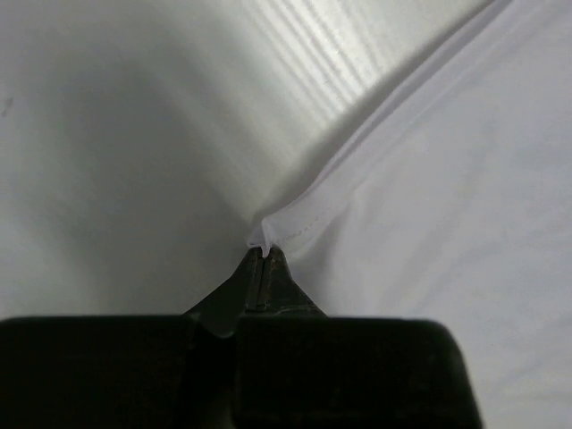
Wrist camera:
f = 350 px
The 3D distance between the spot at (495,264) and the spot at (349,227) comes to 8.0 cm.
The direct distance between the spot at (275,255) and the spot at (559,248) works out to 14.3 cm.
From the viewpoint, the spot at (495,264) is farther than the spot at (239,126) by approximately 4.2 cm.
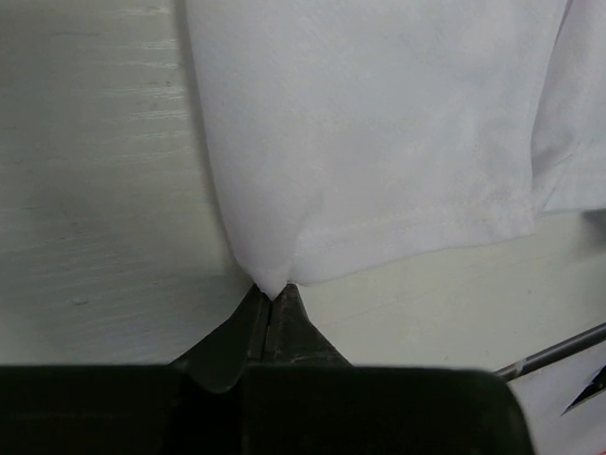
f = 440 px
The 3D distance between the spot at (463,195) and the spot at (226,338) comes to 11.1 cm.
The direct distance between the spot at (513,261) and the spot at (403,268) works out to 7.5 cm.
